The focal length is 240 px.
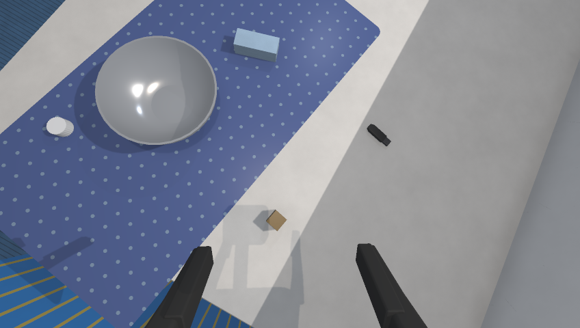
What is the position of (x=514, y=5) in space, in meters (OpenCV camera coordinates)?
(0.481, -0.341, 0.514)

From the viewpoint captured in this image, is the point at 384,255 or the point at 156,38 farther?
the point at 384,255

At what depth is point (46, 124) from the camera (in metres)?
0.381

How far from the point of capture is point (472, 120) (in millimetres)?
462

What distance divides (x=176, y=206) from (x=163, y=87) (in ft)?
0.655

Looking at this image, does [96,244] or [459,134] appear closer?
[96,244]

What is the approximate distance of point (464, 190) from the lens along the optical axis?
43.9cm

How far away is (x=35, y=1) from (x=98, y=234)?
173.0 centimetres

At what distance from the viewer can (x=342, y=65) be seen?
0.450 metres

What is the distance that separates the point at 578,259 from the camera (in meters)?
0.338

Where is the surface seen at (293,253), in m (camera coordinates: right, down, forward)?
(0.005, 0.147, 0.391)

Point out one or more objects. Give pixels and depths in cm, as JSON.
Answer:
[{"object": "bowl", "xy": [156, 90], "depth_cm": 40.3}, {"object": "block", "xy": [256, 45], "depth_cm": 41.0}, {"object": "cap", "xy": [59, 126], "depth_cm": 36.8}, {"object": "plug", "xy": [378, 134], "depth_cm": 42.9}, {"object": "cube", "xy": [275, 220], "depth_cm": 37.4}]

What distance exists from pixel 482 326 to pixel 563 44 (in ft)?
1.964

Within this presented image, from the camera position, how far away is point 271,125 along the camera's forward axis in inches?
16.50

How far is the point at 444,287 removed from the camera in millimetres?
409

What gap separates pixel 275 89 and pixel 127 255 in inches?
14.06

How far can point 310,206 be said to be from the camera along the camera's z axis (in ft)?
1.331

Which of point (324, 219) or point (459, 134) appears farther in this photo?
point (459, 134)
